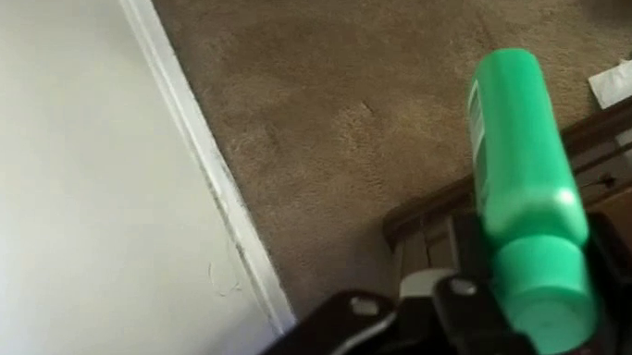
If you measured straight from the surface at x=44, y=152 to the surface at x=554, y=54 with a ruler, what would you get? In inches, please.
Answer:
30.8
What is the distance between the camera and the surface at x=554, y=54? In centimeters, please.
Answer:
108.7
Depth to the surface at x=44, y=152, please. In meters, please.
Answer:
0.694
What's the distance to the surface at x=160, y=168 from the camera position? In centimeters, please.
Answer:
95.1
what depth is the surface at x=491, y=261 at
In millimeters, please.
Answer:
152
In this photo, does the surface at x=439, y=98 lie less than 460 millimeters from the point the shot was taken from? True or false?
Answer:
false
